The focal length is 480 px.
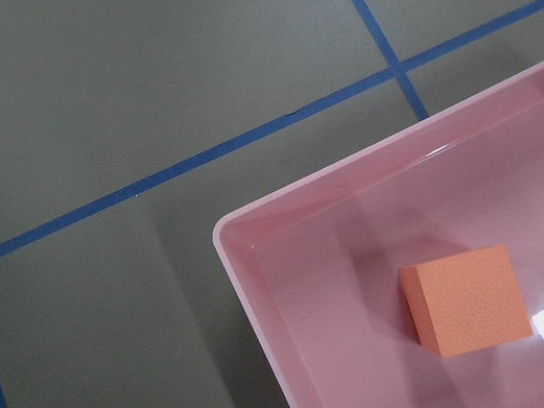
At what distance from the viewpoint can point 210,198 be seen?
406 millimetres

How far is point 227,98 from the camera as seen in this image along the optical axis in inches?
16.45

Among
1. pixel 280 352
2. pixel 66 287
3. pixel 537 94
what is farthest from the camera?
pixel 66 287

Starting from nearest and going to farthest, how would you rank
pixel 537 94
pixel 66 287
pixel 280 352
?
pixel 280 352, pixel 537 94, pixel 66 287

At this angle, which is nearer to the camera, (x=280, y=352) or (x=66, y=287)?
(x=280, y=352)

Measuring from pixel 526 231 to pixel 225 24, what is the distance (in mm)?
308

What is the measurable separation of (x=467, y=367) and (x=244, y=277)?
0.626ft

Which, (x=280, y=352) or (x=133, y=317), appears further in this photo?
(x=133, y=317)

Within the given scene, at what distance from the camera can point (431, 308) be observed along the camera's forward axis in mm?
313

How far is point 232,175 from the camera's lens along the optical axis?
407 millimetres

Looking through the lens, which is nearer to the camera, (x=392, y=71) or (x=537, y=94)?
(x=537, y=94)

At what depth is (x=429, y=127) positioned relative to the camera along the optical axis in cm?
30.2

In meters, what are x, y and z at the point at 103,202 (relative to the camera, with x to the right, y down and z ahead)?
(-0.140, -0.001, 0.411)

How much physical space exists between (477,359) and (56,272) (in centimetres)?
34.2

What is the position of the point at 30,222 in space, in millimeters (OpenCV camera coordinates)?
(-200, 16, 413)

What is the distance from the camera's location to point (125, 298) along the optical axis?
0.398 meters

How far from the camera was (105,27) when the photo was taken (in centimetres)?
43.6

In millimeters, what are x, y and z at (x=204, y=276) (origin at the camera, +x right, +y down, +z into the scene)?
(-55, 58, 396)

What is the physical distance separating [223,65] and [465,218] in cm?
24.1

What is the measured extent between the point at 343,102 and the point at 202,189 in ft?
0.460

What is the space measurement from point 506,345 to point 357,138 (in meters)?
0.202

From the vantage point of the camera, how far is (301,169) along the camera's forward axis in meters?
0.404

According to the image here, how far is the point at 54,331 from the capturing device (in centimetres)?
39.8
